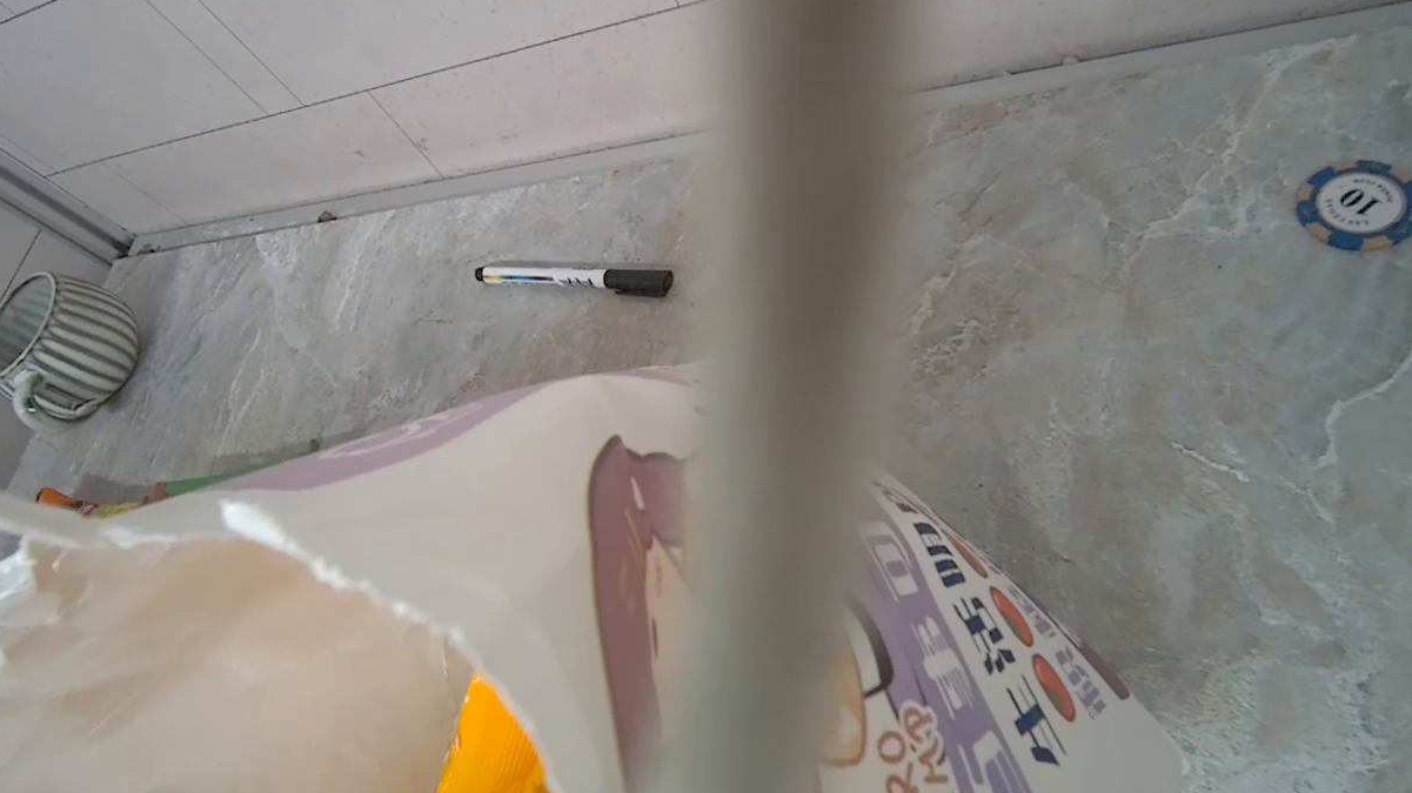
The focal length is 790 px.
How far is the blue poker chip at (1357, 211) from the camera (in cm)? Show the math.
True size ≈ 3.9 cm
Edge pixels: (1348, 250), (1371, 159)
Size in the image = √((1371 - 1348)² + (250 - 159)²) = 94 px
Distance = focal length × true size / size in the image = 790 × 3.9 / 94 = 32.8 cm
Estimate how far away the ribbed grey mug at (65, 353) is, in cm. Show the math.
True size ≈ 11.7 cm
Edge pixels: (11, 291), (105, 399)
Size in the image = √((105 - 11)² + (399 - 291)²) = 143 px
Distance = focal length × true size / size in the image = 790 × 11.7 / 143 = 64.6 cm
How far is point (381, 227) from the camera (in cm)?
59.3
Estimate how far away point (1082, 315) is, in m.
0.352
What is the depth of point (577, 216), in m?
0.511
